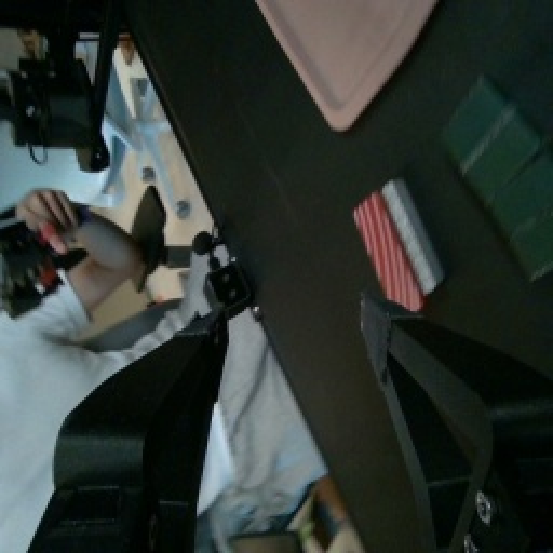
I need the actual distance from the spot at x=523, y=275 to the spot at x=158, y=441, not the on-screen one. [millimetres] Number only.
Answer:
256
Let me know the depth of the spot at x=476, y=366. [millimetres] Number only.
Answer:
84
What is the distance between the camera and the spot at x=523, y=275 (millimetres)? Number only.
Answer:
235
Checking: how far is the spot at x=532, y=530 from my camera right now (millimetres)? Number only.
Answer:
62
